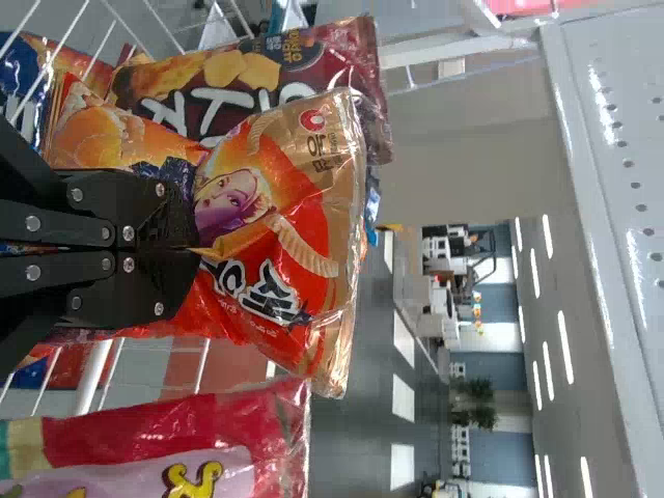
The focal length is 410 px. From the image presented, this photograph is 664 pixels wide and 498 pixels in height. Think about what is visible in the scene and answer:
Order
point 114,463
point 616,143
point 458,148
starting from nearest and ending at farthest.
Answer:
point 114,463 < point 616,143 < point 458,148

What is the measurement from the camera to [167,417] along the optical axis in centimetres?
19.5

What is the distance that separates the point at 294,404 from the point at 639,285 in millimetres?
194

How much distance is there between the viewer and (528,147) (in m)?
1.734

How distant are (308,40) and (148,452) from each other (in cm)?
28.3

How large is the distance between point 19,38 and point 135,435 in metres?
0.318

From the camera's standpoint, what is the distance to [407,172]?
1.962 m

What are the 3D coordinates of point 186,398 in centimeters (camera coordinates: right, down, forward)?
(-7.6, 7.7, 20.5)

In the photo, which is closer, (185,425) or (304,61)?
(185,425)

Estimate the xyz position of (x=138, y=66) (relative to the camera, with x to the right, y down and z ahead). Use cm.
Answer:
(-15.7, -14.3, 32.2)

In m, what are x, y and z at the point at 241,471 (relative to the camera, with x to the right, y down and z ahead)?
(-0.043, 0.102, 0.184)

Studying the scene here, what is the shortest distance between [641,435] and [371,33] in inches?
12.07

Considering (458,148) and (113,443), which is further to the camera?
(458,148)

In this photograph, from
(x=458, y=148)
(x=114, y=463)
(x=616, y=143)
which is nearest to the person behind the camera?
(x=114, y=463)

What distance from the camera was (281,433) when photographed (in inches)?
7.78

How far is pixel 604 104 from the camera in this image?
276 millimetres

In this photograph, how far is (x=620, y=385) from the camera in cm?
20.0

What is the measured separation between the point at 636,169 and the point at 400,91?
1.533 m

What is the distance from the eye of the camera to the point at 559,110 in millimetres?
285

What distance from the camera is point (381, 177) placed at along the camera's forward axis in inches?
79.64

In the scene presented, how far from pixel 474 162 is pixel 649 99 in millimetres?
1659

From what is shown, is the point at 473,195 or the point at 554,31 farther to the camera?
the point at 473,195

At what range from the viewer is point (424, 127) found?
5.743 ft
